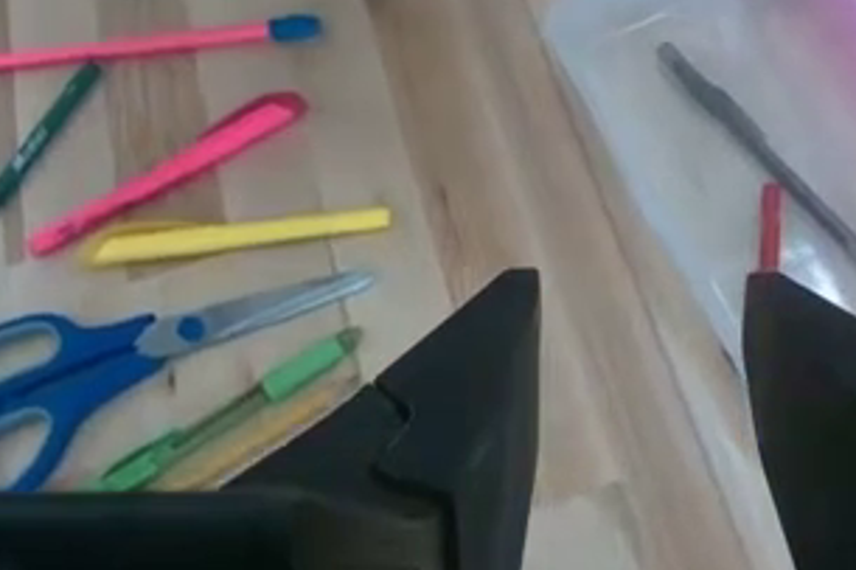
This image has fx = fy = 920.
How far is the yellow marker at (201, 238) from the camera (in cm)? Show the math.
Actual size ~ 13.3 cm
Edges: (90, 250), (391, 218)
Size in pixels = sqrt((391 - 90)**2 + (250 - 218)**2) = 303 px
Distance = focal length * actual size / size in pixels = 920 * 13.3 / 303 = 40.4 cm
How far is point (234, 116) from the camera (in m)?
0.428
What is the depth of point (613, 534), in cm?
34.9
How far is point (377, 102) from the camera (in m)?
0.437
